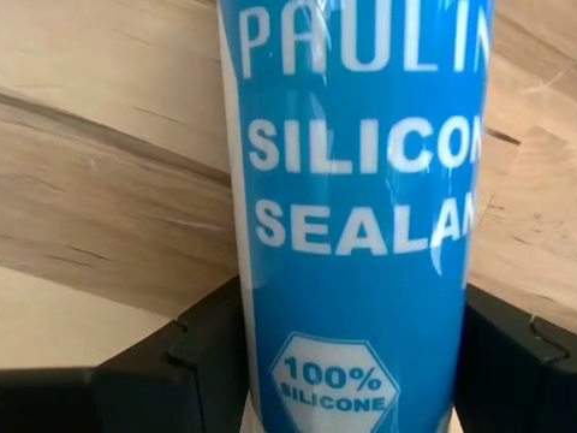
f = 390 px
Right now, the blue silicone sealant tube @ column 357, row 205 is 0.06 metres from the gripper tips.
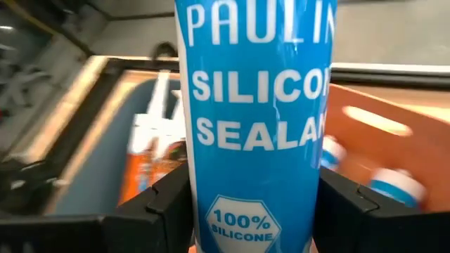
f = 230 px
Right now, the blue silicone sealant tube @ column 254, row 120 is 0.05 metres from the gripper tips.
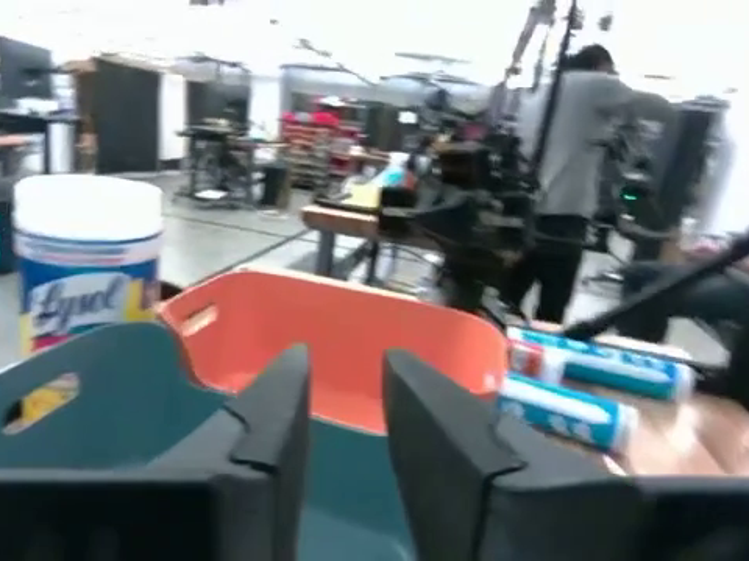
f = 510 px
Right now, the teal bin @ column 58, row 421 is 0.29 metres from the gripper tips.
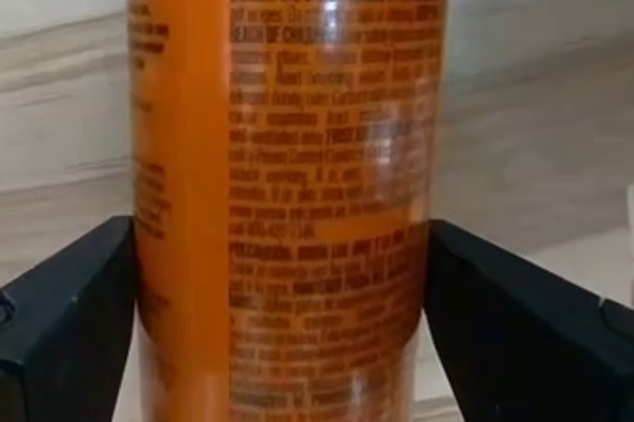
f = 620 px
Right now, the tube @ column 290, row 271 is 0.03 metres from the gripper tips.
